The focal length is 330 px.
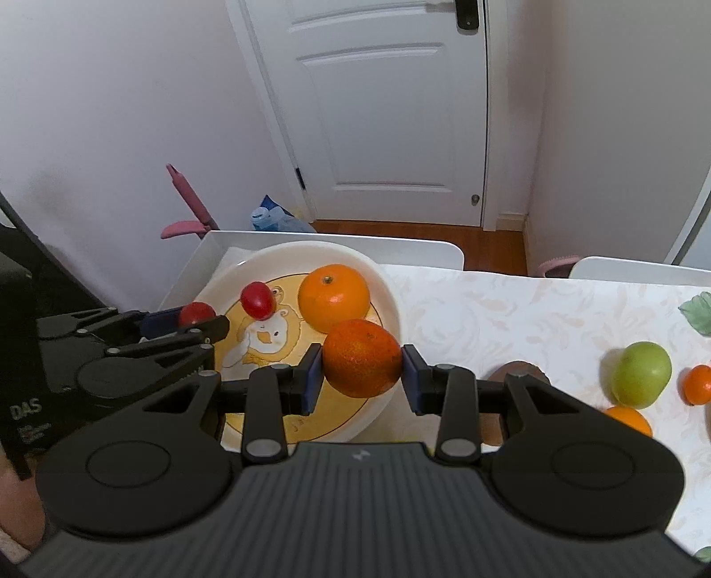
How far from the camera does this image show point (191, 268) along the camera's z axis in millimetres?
320

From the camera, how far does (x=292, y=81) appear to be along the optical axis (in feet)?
3.31

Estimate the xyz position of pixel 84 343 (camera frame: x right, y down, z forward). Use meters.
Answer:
(-0.159, 0.039, 0.140)

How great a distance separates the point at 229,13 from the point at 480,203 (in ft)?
3.91

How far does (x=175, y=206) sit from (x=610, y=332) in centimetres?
96.5

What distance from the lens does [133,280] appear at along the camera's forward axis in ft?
2.27

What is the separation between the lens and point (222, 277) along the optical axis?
298mm

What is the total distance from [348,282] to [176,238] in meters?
0.77

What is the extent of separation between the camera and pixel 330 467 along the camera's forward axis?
0.171 feet

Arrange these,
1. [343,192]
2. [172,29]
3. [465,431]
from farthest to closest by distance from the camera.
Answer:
[343,192]
[172,29]
[465,431]

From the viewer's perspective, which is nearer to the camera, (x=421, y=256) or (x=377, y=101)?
(x=421, y=256)

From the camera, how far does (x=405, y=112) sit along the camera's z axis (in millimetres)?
1023

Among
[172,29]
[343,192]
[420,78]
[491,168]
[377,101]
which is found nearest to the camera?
[172,29]

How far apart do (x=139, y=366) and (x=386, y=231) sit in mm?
1342

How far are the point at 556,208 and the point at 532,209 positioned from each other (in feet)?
1.07

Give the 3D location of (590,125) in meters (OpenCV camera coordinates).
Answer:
(0.482, -0.312, 0.516)

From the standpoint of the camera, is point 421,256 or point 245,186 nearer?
point 421,256

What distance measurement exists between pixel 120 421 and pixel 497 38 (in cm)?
108.7

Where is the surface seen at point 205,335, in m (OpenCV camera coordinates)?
(-0.101, 0.040, 0.200)

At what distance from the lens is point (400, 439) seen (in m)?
0.21

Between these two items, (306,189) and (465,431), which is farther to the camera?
(306,189)

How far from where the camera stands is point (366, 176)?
1.29 meters

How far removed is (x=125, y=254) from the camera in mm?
660
